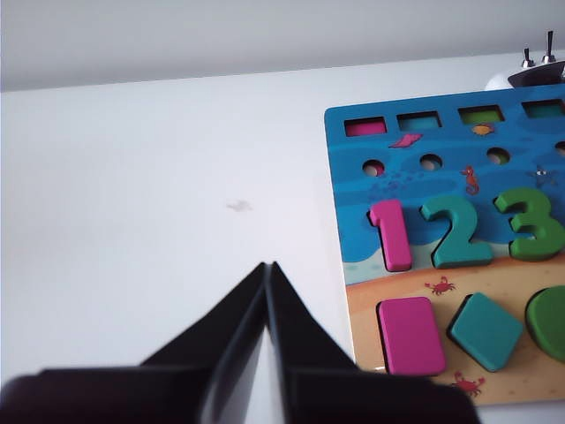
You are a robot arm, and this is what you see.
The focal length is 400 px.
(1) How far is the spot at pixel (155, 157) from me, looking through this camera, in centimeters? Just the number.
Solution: 36.7
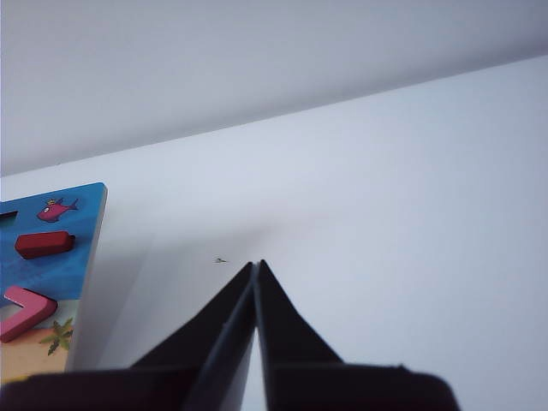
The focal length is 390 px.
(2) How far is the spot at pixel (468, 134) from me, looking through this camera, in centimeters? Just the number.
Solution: 38.3
